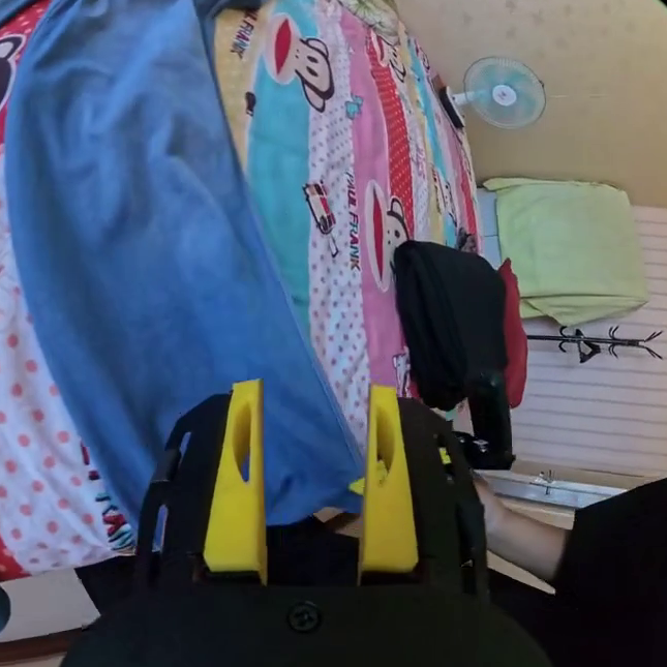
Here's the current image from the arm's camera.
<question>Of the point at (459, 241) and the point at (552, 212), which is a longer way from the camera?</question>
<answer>Of the point at (459, 241) and the point at (552, 212), the more distant from the viewpoint is the point at (552, 212).</answer>
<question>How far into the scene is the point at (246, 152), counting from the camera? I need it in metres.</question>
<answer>The depth at the point at (246, 152) is 0.29 m.</answer>
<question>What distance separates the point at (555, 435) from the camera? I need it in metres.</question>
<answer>Measured from the camera, the point at (555, 435) is 1.93 m away.</answer>
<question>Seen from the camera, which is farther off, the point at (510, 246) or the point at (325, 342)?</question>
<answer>From the camera's viewpoint, the farther of the point at (510, 246) and the point at (325, 342) is the point at (510, 246).</answer>
